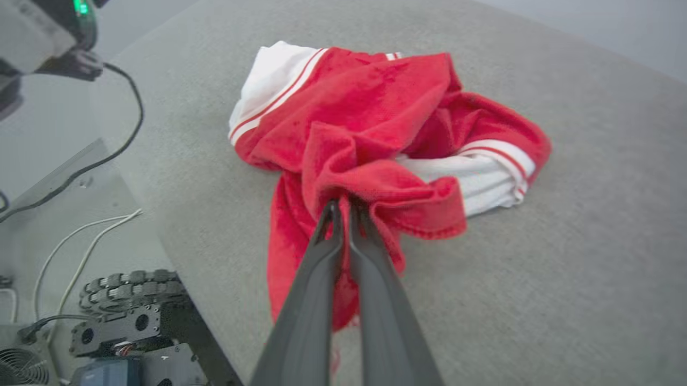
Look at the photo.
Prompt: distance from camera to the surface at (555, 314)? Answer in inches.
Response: 6.5 inches

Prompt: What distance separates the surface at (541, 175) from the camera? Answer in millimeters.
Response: 205 millimeters

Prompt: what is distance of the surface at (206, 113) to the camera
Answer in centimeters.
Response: 29.1 centimeters

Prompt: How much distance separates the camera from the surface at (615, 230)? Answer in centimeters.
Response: 17.9 centimeters

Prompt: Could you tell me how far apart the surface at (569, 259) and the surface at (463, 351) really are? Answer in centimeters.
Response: 9.7 centimeters

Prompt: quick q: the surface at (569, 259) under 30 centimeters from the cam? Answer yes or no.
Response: Yes

